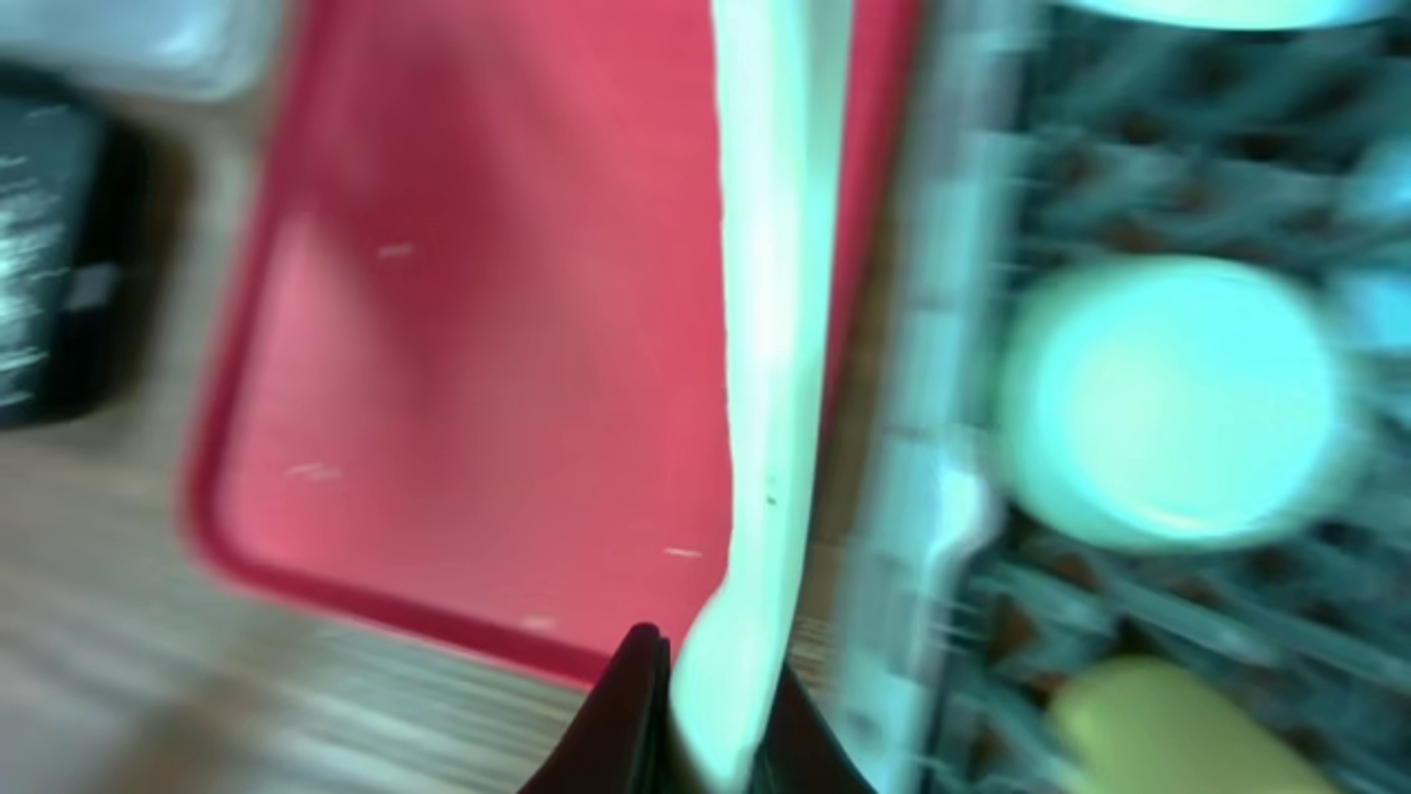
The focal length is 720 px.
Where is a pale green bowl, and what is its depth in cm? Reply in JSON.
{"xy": [1169, 398], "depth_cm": 24.1}
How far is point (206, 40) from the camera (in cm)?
38.6
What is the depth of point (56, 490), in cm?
38.2
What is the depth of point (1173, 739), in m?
0.263
